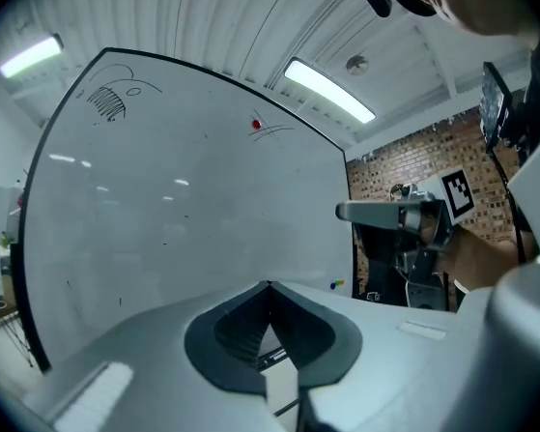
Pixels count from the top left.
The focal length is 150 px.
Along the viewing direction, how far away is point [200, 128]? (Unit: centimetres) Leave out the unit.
31.8

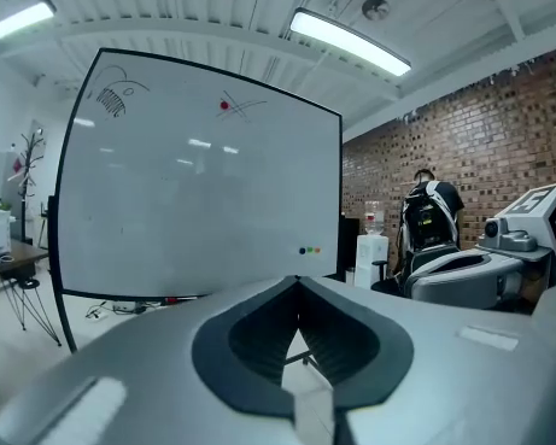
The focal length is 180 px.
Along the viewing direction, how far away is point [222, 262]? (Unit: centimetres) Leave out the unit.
68.0

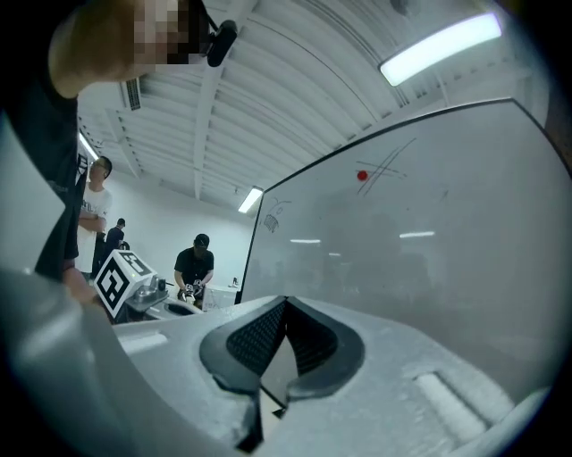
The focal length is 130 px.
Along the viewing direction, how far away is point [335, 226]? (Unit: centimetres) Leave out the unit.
36.9

